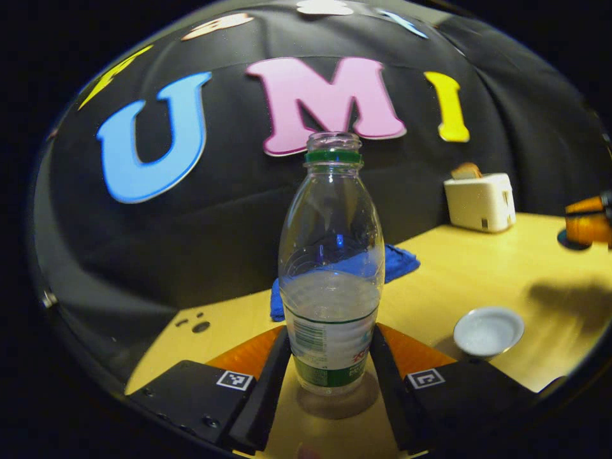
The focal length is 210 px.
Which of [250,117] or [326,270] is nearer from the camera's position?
[326,270]

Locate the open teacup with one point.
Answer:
[488, 330]

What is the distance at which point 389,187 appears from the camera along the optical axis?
0.457 meters

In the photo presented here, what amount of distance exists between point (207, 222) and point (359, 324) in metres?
0.387

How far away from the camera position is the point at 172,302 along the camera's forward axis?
0.431 m

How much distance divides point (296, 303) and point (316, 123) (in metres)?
0.406

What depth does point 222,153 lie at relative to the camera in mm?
359

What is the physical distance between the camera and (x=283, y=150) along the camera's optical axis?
37.8 centimetres

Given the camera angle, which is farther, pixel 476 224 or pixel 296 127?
pixel 476 224

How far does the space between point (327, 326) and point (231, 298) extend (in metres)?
0.442

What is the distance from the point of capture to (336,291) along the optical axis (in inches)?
3.60

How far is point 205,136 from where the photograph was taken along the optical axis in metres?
0.341

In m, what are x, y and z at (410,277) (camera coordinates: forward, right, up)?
(0.365, 0.212, -0.112)

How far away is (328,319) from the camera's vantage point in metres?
0.091

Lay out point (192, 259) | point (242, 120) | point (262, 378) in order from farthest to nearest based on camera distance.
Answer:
1. point (192, 259)
2. point (242, 120)
3. point (262, 378)

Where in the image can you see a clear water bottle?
(331, 254)

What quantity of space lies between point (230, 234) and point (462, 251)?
1.749 ft

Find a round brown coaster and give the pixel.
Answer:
(340,404)

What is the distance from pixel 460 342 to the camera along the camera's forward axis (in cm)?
12.4

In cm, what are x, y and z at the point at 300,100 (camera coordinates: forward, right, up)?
(35.7, -1.9, 31.4)
